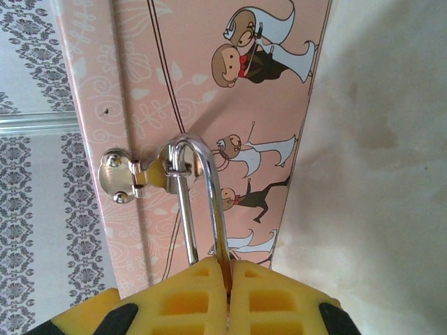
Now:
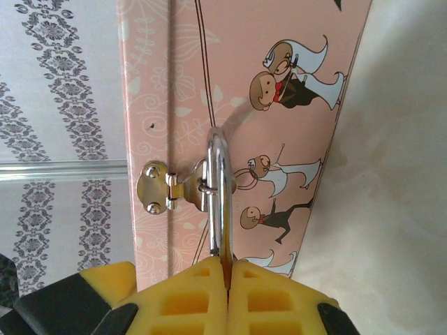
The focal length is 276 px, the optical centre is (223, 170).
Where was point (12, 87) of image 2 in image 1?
out of view
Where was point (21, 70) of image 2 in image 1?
out of view
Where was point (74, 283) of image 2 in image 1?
moved
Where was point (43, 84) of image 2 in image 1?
out of view
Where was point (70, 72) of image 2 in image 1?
[22, 3]
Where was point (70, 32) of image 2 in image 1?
out of view
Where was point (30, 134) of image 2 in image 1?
out of view
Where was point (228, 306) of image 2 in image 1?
on the gripper
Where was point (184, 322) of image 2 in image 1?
on the gripper
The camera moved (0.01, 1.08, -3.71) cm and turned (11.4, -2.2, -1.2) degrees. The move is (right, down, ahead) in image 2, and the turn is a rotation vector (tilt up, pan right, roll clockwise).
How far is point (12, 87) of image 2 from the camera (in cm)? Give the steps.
In image 1: out of view, so can't triangulate
Depth ≈ 47.7 cm
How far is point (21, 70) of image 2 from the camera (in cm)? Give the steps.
In image 1: out of view, so can't triangulate
Depth ≈ 45.1 cm
